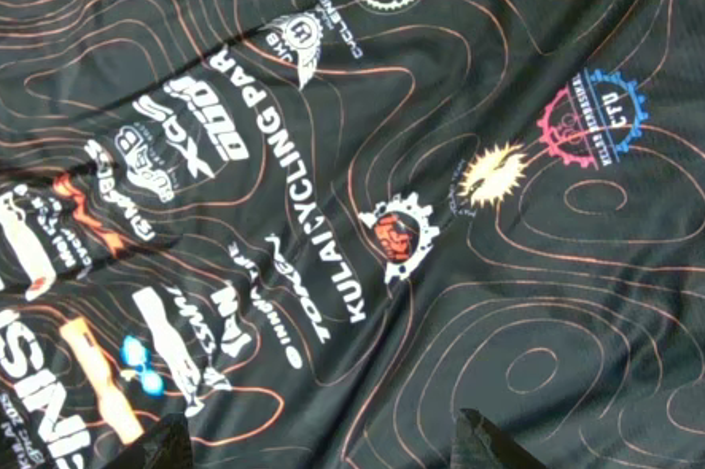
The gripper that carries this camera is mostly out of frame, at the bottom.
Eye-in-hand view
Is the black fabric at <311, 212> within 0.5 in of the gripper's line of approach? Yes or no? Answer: No.
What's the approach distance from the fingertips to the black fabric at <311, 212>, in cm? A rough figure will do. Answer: Approx. 20 cm.
